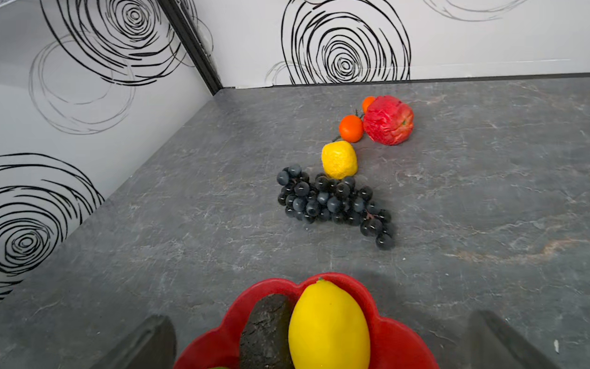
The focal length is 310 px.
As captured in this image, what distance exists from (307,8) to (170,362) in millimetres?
681

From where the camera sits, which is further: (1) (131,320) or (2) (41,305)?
(2) (41,305)

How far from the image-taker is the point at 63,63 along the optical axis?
0.668 m

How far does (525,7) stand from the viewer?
1.429ft

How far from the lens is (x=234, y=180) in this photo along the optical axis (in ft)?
1.911

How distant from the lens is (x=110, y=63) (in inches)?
28.87

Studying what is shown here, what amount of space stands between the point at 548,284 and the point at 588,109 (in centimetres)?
26.3

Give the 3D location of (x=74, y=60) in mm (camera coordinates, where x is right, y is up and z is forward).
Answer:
(-463, 249, 681)

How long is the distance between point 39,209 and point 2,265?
10.4 cm

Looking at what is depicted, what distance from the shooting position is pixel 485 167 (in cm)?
39.3

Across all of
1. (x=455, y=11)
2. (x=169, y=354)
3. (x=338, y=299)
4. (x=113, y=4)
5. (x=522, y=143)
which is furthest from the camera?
(x=113, y=4)

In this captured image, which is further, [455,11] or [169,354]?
[455,11]

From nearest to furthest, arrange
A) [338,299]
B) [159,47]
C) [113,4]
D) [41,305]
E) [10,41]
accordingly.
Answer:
[338,299] → [41,305] → [10,41] → [113,4] → [159,47]

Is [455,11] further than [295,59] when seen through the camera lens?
No

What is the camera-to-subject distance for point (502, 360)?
8.1cm

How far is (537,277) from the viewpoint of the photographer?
0.292m

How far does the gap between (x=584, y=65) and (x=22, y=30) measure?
0.989 meters

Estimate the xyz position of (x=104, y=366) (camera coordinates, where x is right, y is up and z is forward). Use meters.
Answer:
(-0.043, -0.038, 0.080)

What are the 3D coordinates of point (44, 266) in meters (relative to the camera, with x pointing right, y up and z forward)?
(-0.448, -0.133, 0.623)

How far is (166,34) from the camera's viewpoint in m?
0.821

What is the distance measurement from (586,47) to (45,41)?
3.174 ft

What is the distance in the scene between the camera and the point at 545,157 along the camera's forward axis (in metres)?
0.367

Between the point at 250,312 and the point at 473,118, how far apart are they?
1.321 ft
